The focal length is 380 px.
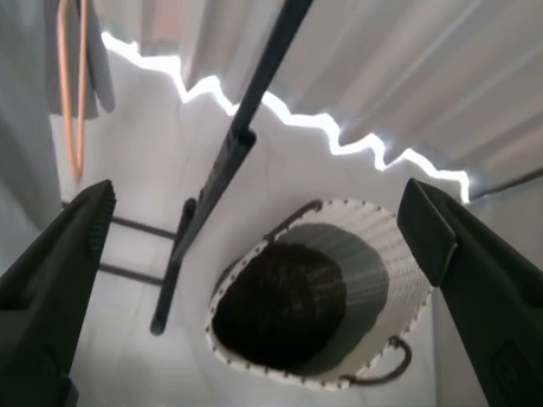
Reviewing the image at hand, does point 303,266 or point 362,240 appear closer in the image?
point 362,240

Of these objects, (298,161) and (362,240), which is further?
(298,161)

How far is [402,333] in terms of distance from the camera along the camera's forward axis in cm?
77.5

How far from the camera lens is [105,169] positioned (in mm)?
1136

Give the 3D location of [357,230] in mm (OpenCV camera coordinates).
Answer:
(204, 63, 944)

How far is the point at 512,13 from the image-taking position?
936 mm

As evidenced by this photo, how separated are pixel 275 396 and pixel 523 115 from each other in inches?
43.89

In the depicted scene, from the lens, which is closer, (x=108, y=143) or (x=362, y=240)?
(x=362, y=240)

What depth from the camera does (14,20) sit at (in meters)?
0.360

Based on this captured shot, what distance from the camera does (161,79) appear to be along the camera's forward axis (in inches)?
51.63

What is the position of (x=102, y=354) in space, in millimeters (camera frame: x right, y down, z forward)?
(-446, 399, 965)

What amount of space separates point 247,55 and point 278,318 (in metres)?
0.796

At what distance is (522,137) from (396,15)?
644mm

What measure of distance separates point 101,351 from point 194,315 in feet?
0.873

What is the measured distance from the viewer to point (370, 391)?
1180mm

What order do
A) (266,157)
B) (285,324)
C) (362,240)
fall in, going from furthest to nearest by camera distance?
(266,157) > (285,324) > (362,240)

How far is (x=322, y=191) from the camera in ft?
4.510

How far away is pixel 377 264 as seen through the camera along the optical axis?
99.8 cm

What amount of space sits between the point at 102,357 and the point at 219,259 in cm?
42.0

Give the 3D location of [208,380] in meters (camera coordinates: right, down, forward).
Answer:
(-0.172, 0.485, 1.034)

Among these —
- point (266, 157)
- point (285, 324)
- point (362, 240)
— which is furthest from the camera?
point (266, 157)

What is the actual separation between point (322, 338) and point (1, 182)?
0.875 m

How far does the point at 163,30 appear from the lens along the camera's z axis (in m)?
1.211
